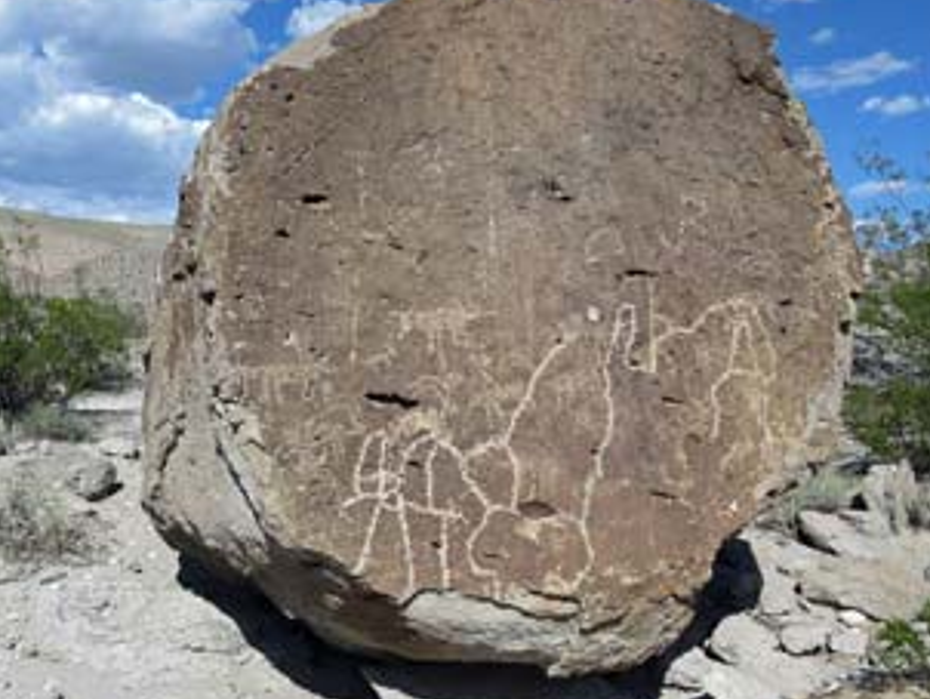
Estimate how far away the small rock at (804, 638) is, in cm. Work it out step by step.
Edge pixels: (778, 635), (829, 635)
Actual size: about 22.1 cm
Size in pixels = 829 - 778 = 51 px
Focal length: about 1130 px
Depth = focal length * actual size / size in pixels = 1130 * 22.1 / 51 = 489.7 cm
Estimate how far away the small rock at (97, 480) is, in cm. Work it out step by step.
Edge pixels: (69, 488), (117, 469)
Actual size: about 25.6 cm
Size in pixels = sqrt((117 - 69)^2 + (488 - 469)^2) = 52 px
Depth = focal length * actual size / size in pixels = 1130 * 25.6 / 52 = 556.3 cm
